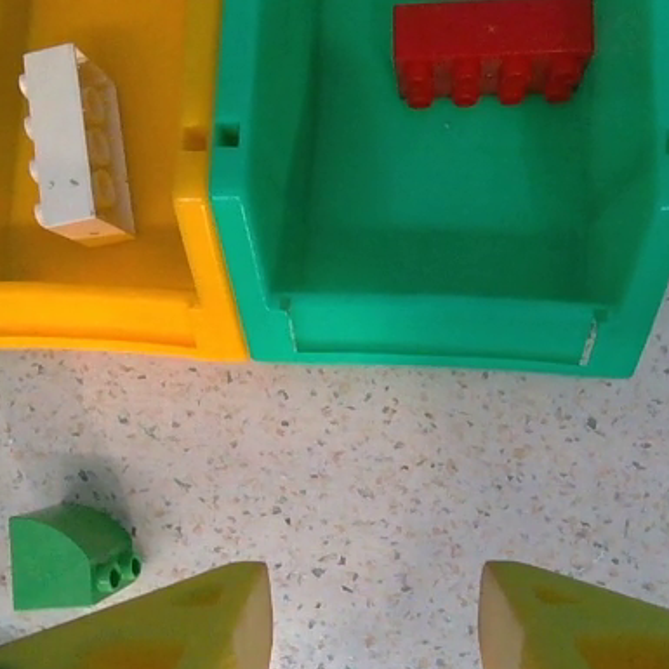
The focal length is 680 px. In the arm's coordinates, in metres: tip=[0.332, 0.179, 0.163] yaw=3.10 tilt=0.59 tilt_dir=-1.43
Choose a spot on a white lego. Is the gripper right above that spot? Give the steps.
White lego: pixel (75, 146)
Going straight down, the gripper lands at: (425, 492)
Gap right in the picture ≈ -0.115 m
Gap up in the picture ≈ 0.118 m
Picture right, in the arm's axes = (cos(yaw), sin(yaw)) = (cos(3.10), sin(3.10)) = (-0.999, 0.042)
Picture up, in the arm's axes = (-sin(yaw), cos(yaw)) = (-0.042, -0.999)
Move = gap right × picture right + gap up × picture up = -0.115 × (-0.999, 0.042) + 0.118 × (-0.042, -0.999) = (0.110, -0.123) m
Target = tip + move = (0.332, 0.179) + (0.110, -0.123) = (0.442, 0.056) m
Length of the move = √(0.110² + (-0.123)²) = 0.165 m
Lined up (within 0.02 m)? 0.165 ≥ 0.02, so no
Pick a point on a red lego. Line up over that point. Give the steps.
Red lego: pixel (490, 47)
Going straight down, the gripper lands at: (425, 492)
Gap right in the picture ≈ 0.026 m
Gap up in the picture ≈ 0.142 m
Picture right, in the arm's axes = (cos(yaw), sin(yaw)) = (cos(3.10), sin(3.10)) = (-0.999, 0.042)
Picture up, in the arm's axes = (-sin(yaw), cos(yaw)) = (-0.042, -0.999)
Move = gap right × picture right + gap up × picture up = 0.026 × (-0.999, 0.042) + 0.142 × (-0.042, -0.999) = (-0.032, -0.141) m
Target = tip + move = (0.332, 0.179) + (-0.032, -0.141) = (0.300, 0.038) m
Length of the move = √((-0.032)² + (-0.141)²) = 0.145 m
Already lined up (within 0.02 m)? 0.145 ≥ 0.02, so no
